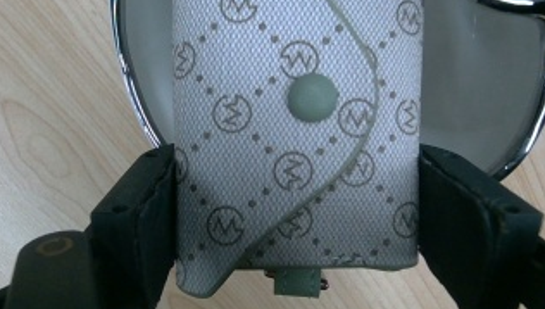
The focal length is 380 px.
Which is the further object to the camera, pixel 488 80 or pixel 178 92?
pixel 488 80

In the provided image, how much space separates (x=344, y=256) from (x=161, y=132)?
0.07 metres

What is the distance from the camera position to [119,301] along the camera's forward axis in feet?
0.23

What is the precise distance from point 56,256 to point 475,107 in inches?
5.08

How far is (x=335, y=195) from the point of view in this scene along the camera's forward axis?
0.08 m

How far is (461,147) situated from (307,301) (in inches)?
5.00

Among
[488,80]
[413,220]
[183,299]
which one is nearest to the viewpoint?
[413,220]

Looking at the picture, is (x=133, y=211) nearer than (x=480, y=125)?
Yes

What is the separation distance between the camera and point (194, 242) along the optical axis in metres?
0.09

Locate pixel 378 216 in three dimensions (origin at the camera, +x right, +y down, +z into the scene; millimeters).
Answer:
(24, 14, 85)

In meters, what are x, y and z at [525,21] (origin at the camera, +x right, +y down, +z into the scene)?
(0.068, -0.036, 0.100)

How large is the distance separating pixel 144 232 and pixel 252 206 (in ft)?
0.08

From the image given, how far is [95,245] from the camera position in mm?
66

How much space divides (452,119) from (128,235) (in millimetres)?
120

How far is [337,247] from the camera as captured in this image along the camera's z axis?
0.277ft

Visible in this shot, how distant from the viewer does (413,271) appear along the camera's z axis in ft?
0.73

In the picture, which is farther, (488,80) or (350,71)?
(488,80)

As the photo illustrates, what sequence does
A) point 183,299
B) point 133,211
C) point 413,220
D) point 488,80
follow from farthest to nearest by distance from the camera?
point 183,299 > point 488,80 > point 413,220 > point 133,211

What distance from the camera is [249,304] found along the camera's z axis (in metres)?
0.21

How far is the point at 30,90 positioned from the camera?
0.566ft

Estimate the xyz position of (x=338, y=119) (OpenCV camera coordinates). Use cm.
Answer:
(1.4, -0.8, 8.1)

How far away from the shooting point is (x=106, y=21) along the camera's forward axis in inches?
6.87
